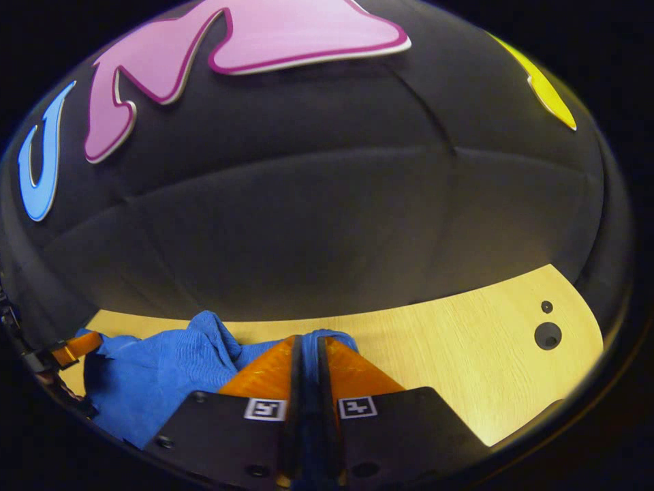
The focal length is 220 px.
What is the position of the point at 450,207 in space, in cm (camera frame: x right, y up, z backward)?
(12.0, 4.1, -18.3)

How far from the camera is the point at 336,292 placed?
244 mm

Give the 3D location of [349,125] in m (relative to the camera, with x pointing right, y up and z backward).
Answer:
(0.019, 0.101, -0.139)

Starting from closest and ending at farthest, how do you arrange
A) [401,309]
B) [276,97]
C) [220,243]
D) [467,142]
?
[276,97] < [467,142] < [220,243] < [401,309]

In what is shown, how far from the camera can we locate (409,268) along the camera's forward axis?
0.743 feet

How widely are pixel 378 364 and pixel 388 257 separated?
13.3 cm

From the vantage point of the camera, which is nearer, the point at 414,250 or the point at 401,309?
the point at 414,250

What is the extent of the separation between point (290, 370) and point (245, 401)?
0.124ft

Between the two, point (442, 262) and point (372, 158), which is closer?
point (372, 158)

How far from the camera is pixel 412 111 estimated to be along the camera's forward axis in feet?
0.427

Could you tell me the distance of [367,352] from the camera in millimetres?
220

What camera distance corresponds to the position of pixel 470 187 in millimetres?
170

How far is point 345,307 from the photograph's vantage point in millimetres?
265

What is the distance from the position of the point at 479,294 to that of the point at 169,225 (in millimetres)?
408

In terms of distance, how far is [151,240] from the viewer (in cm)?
18.7

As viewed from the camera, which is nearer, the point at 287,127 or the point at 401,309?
the point at 287,127

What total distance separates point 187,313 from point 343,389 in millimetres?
311

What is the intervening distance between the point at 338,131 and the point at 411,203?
93 millimetres

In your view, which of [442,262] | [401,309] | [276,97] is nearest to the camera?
[276,97]

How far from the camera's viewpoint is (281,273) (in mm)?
222

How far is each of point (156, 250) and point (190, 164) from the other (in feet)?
0.428

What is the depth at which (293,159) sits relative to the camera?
154 mm

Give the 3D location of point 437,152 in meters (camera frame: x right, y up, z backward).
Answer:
(0.095, 0.089, -0.151)
